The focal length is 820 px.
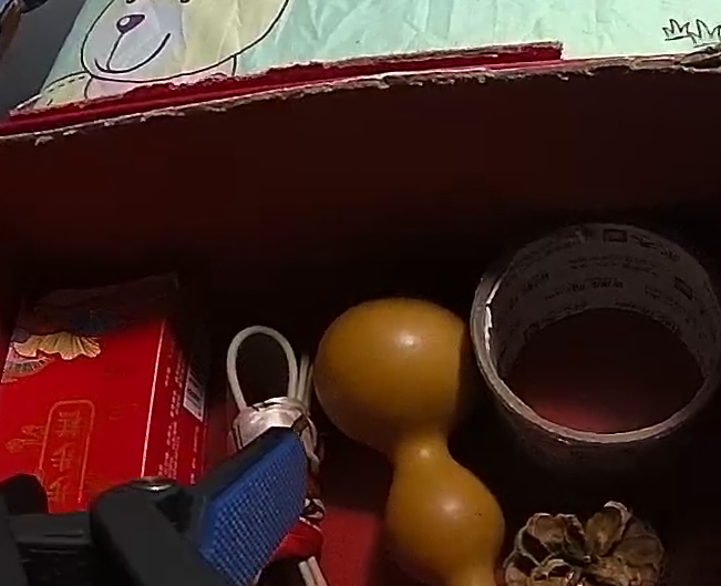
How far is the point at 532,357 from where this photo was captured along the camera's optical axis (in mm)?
308

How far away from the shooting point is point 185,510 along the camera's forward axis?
100mm

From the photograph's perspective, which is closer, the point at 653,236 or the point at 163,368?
the point at 653,236

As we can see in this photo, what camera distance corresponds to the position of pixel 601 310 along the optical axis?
30.9 centimetres

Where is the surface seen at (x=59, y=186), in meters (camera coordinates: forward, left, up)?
(0.282, 0.109, 0.036)

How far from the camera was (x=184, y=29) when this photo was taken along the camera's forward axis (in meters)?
0.479

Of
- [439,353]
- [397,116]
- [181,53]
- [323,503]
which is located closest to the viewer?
[397,116]

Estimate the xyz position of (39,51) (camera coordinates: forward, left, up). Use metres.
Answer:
(0.755, 0.327, 0.229)

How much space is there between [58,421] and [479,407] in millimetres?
159

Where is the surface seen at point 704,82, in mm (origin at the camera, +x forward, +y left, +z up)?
(203, -91, 56)

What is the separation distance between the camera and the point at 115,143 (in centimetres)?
25.9

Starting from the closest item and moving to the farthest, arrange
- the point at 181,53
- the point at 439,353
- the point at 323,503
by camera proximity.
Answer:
1. the point at 439,353
2. the point at 323,503
3. the point at 181,53

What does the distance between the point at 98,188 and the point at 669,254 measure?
0.646 feet

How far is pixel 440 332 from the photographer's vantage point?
267mm

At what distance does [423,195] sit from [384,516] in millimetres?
106

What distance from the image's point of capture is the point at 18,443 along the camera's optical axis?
0.299m

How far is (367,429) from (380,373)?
2.1 centimetres

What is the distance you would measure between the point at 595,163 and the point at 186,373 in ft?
0.570

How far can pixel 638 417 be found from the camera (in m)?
0.284

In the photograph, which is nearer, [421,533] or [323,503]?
[421,533]

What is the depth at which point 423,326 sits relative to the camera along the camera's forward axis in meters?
0.268

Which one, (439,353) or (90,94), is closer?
(439,353)

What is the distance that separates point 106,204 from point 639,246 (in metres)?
0.187
